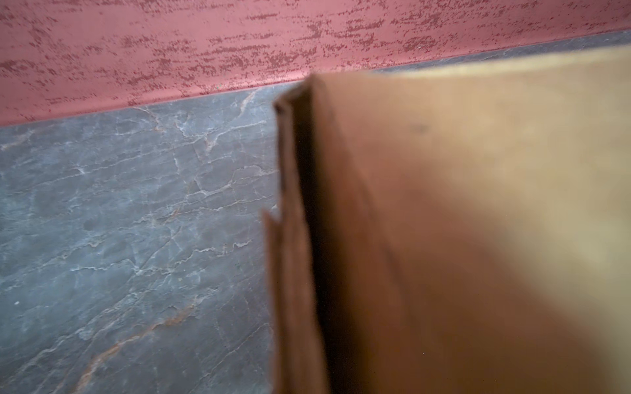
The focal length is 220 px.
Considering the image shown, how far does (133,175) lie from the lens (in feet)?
0.782

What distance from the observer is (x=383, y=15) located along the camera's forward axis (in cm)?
29.0

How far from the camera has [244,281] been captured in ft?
0.595

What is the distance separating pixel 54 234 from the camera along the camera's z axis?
20.6 cm

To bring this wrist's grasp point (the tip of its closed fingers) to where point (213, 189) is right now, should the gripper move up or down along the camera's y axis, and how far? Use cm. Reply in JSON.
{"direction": "up", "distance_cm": 5.7}

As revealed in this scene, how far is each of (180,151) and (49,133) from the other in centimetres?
17.6

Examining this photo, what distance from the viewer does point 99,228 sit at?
0.684ft

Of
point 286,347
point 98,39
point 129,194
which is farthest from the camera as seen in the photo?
point 98,39

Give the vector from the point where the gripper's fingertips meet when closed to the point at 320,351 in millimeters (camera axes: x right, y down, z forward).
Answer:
(4, 16, 8)

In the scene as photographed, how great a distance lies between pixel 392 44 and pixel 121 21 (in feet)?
1.107

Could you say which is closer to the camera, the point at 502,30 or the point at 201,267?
the point at 201,267

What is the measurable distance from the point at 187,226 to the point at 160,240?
0.024 meters

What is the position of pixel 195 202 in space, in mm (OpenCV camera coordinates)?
(-116, 6, 220)

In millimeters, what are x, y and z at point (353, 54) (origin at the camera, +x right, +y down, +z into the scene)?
(59, -193, 324)

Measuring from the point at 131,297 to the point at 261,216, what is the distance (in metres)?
0.118

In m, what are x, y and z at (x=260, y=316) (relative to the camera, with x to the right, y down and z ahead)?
(-0.040, 0.086, 0.169)

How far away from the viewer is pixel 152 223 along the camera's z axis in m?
0.210

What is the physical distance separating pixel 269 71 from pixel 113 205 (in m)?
0.245

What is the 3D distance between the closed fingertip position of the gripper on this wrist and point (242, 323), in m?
0.097

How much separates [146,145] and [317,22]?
0.251m

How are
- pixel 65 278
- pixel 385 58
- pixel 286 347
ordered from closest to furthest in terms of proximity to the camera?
pixel 286 347, pixel 65 278, pixel 385 58

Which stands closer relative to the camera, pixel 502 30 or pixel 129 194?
pixel 129 194

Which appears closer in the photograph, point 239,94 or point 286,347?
point 286,347

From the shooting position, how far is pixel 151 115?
0.929 feet

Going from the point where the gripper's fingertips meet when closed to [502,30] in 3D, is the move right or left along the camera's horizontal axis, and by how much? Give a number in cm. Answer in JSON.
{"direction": "right", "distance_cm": 29.2}

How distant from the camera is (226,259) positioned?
0.627 ft

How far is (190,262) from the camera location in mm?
190
